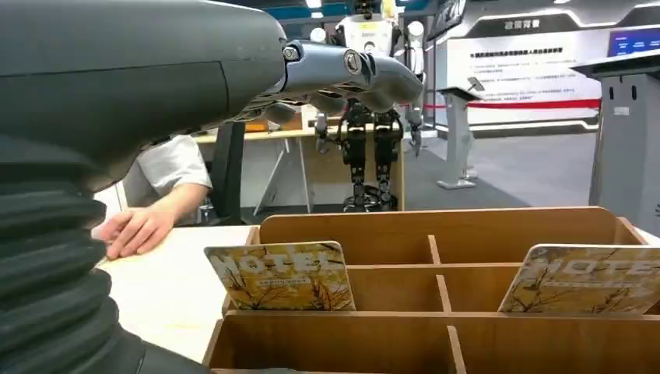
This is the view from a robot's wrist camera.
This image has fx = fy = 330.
From the camera's viewpoint, the closer of pixel column 413, row 54 and pixel column 466, row 356 is pixel column 466, row 356.
The direct distance between pixel column 413, row 54 and pixel column 466, row 356 works out to 216.5 cm.
The distance separating pixel column 272, row 250 and pixel column 359, row 181 is roughly 232.1 cm.
In camera coordinates, pixel column 376, row 24 has a depth of 197.9 cm.
From the camera's viewpoint, the farther of pixel column 272, row 250 and pixel column 356, row 222 is pixel column 356, row 222.
The straight-line distance between pixel column 356, row 222 and pixel column 376, row 24 is 206.6 cm.
From where the picture was taken, pixel column 359, row 181 is about 243.6 cm away.
